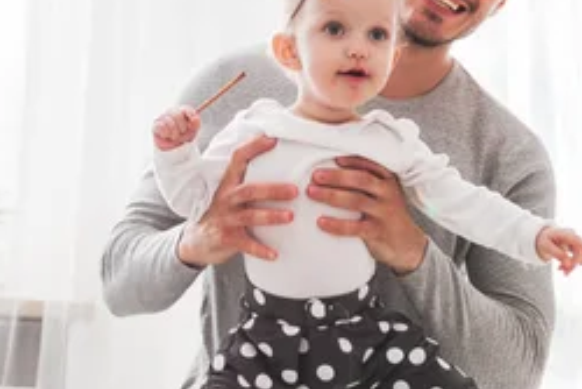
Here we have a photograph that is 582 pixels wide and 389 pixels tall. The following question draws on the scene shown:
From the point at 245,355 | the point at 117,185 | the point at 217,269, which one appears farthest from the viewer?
the point at 117,185

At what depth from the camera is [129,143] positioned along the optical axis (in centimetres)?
197

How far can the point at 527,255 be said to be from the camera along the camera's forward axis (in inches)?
46.0

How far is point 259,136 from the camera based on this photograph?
119cm

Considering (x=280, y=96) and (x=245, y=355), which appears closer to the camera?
(x=245, y=355)

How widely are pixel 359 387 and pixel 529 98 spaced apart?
3.61ft

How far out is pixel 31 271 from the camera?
1.92m

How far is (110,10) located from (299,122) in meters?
0.86

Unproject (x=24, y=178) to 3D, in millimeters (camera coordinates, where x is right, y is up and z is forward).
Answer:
(-395, 24, 1925)

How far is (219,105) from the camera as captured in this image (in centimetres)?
147

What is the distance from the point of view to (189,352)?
78.2 inches

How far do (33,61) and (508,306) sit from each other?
0.88 meters

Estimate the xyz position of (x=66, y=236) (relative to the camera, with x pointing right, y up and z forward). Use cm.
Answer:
(-33, -6, 194)

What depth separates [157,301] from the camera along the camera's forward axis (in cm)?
133

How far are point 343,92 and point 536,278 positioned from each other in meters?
0.41

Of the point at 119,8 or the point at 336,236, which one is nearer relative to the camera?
the point at 336,236

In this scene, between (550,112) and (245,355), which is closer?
(245,355)

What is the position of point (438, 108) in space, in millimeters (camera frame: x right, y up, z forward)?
(168, 98, 1493)

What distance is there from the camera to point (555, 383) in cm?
215

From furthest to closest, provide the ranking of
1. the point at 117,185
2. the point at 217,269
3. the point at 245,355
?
the point at 117,185 → the point at 217,269 → the point at 245,355

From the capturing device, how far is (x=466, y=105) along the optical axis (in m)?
1.51

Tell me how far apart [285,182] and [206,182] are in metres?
0.08

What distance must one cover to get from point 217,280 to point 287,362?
0.29 metres
